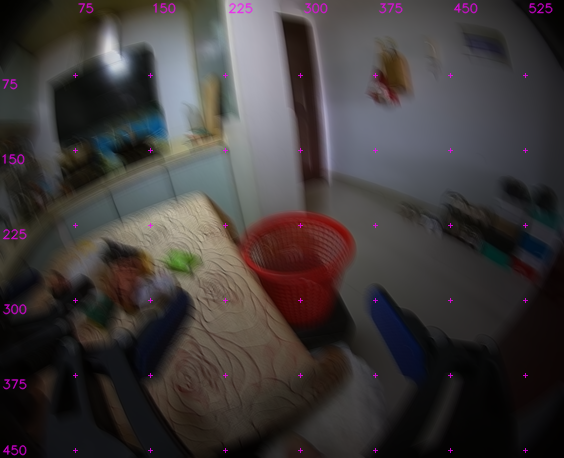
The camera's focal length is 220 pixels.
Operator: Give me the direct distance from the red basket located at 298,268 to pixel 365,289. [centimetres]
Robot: 73.7 centimeters
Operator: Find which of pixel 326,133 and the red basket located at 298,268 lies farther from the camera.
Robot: pixel 326,133
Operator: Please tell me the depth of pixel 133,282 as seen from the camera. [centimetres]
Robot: 27.6 centimeters
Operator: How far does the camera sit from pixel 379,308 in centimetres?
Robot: 9.6 centimeters
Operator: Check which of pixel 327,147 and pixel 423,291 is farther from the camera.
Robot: pixel 327,147
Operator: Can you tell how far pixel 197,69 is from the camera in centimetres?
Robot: 122.9 centimeters
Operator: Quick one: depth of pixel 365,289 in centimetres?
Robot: 109.9 centimeters
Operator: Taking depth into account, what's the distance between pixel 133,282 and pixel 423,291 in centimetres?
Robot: 128.7 centimeters
